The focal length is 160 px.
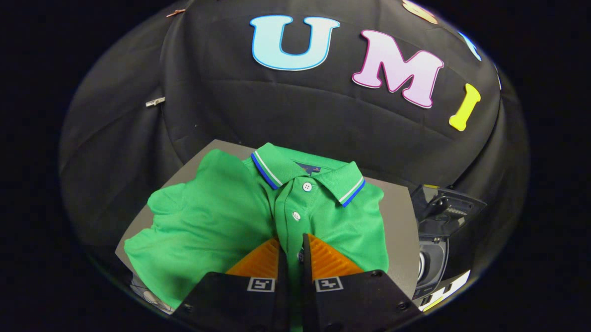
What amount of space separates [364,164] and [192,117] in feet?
3.238

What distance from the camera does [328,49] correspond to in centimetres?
43.7

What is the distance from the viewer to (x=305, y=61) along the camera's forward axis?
489 mm

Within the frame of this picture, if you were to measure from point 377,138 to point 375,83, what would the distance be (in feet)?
0.943

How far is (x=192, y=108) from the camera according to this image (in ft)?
2.311

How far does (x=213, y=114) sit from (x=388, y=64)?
33.04 inches

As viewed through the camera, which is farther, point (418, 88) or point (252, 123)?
point (252, 123)

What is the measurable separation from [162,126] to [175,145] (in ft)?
0.609

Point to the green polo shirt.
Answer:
(213, 226)

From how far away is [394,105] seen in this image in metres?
0.538

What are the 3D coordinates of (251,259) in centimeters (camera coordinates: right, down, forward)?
(-3.2, 7.7, 9.5)

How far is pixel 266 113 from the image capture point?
684 millimetres

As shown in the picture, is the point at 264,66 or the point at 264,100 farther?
the point at 264,100

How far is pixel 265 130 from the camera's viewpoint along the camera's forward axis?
749 mm

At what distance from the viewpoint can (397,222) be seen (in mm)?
200

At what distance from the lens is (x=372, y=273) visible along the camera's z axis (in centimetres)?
6.4

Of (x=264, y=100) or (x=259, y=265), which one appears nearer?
(x=259, y=265)

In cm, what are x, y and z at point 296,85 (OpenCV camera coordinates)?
(0.2, -36.6, 57.1)

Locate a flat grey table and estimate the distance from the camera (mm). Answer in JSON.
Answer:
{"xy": [399, 215], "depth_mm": 210}
